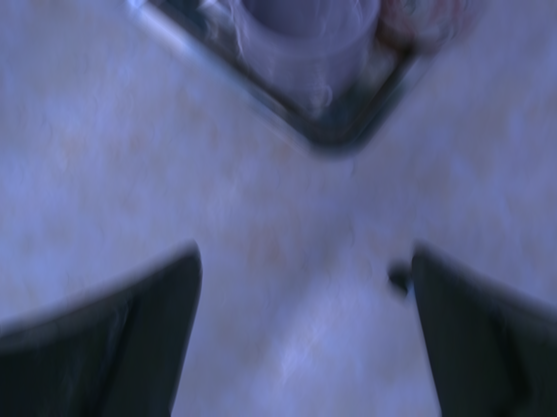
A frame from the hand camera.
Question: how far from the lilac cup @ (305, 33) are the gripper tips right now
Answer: About 8.6 inches straight-line.

